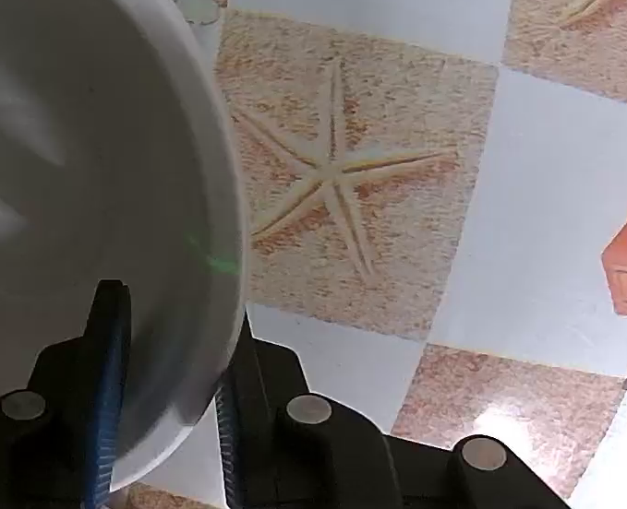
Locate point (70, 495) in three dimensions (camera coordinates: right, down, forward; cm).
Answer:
(-2.9, 3.2, 6.5)

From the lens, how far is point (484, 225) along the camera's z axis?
12.9cm

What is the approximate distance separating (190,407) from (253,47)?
7.7cm

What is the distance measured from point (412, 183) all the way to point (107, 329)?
72 millimetres

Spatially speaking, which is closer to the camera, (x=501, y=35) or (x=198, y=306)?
(x=198, y=306)

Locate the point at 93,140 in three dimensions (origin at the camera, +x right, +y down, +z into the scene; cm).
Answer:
(-5.2, -2.7, 12.7)

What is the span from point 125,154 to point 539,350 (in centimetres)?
11.4

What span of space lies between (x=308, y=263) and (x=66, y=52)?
0.07 meters

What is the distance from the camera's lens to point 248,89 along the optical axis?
122 millimetres

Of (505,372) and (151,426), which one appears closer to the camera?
(151,426)

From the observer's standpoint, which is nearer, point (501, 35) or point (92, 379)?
point (92, 379)

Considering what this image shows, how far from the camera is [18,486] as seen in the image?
0.06 metres

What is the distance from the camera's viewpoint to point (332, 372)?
0.460 feet

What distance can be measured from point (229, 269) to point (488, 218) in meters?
0.07

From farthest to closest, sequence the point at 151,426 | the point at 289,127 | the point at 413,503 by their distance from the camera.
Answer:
the point at 289,127 > the point at 151,426 > the point at 413,503

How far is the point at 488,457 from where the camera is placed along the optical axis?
0.252ft

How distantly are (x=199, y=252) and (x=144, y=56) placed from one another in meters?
0.03

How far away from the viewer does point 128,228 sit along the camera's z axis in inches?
5.17

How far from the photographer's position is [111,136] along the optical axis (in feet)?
0.41

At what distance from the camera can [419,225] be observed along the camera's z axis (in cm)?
13.0

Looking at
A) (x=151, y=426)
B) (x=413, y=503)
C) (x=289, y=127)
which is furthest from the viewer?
(x=289, y=127)

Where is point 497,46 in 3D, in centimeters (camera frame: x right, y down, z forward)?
(4.3, -4.4, 11.8)

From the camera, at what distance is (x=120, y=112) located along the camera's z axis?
0.405 feet
